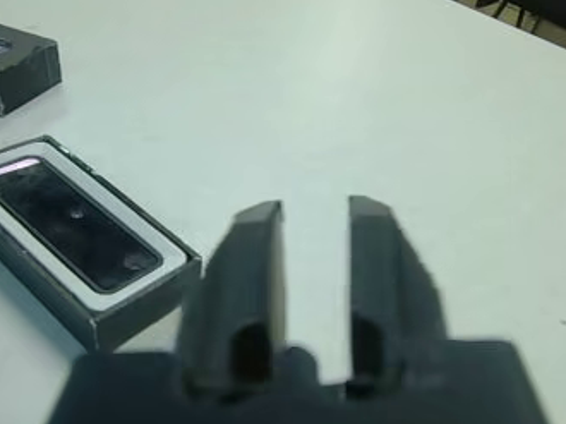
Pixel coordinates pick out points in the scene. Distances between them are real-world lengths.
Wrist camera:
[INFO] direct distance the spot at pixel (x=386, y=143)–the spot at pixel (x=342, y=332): 6 in
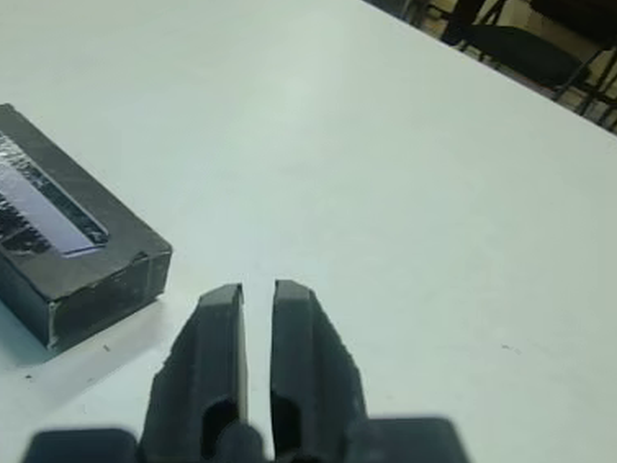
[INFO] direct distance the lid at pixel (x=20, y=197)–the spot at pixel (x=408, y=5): 110 in
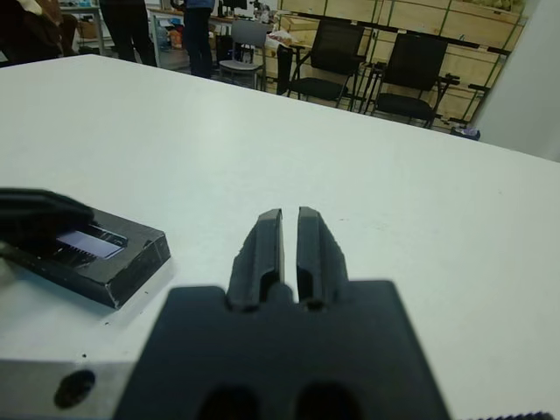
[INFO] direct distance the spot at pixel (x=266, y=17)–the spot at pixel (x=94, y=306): 129 in
